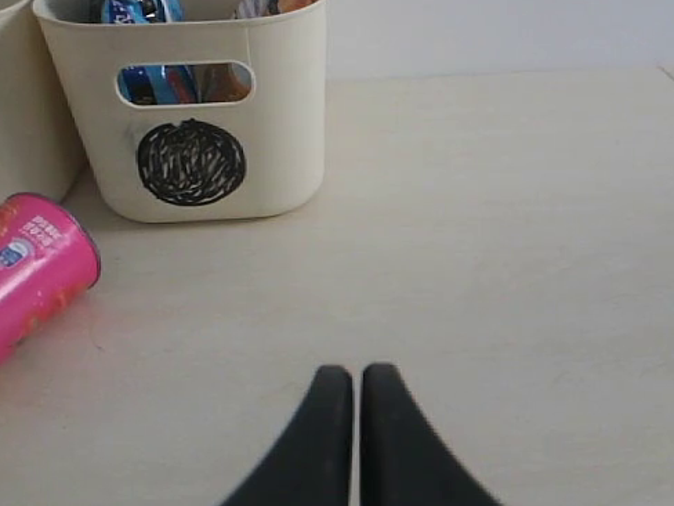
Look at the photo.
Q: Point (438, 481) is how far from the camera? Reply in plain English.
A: The camera is separated from point (438, 481) by 80 millimetres.
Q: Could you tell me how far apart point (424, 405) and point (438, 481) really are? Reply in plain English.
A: The Euclidean distance from point (424, 405) to point (438, 481) measures 267 millimetres.
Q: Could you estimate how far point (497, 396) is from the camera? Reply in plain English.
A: The camera is separated from point (497, 396) by 344 millimetres.
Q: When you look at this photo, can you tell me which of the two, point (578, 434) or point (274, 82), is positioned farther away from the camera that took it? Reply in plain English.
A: Checking point (578, 434) against point (274, 82), the farther from the camera turns out to be point (274, 82).
